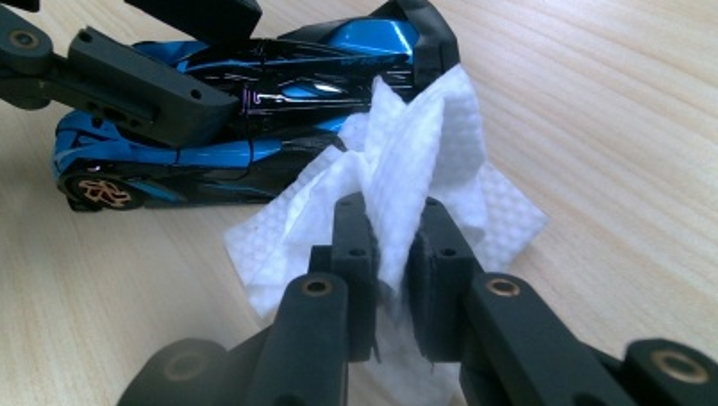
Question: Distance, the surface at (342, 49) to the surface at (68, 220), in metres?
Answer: Approximately 0.12 metres.

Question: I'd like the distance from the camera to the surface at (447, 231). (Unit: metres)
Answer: Approximately 0.07 metres.

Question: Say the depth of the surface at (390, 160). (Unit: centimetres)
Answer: Approximately 8 centimetres.

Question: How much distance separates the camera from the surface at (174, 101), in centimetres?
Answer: Approximately 10 centimetres.

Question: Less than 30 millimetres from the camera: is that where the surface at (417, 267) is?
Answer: No.

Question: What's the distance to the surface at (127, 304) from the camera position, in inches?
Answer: Approximately 5 inches.

